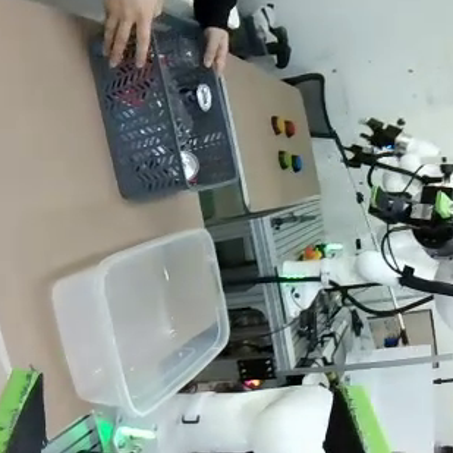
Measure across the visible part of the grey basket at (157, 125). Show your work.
Physical size ≈ 22.4 cm
Edge pixels: (151, 46), (180, 189)
Size in the image = √((180 − 151)² + (189 − 46)²) = 146 px
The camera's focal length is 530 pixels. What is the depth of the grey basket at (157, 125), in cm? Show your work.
Depth = focal length × physical size / size in the image = 530 × 22.4 / 146 = 81.3 cm
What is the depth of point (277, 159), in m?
2.261
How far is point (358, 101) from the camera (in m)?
3.348
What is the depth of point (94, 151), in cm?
81.5
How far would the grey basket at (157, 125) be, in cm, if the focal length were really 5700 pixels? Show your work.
Depth = focal length × physical size / size in the image = 5700 × 22.4 / 146 = 874.5 cm
